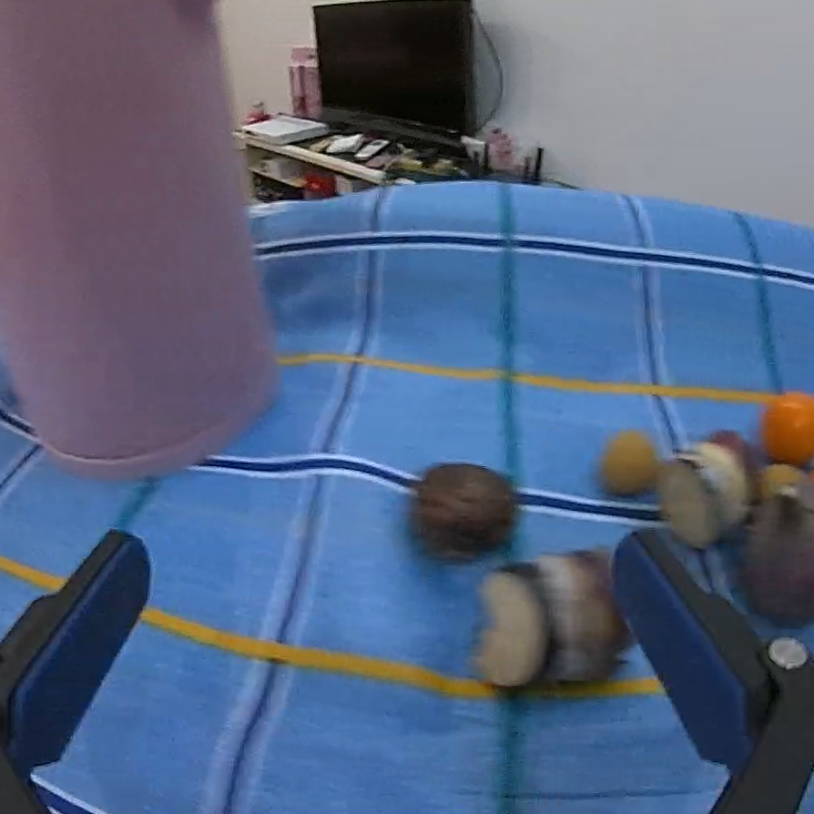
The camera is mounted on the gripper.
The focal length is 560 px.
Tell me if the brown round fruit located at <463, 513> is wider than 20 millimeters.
yes

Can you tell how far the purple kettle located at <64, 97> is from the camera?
approx. 14.3 centimeters

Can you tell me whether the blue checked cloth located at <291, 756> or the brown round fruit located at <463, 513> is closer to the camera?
the blue checked cloth

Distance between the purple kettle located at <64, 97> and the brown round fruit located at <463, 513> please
approx. 19.1 centimeters

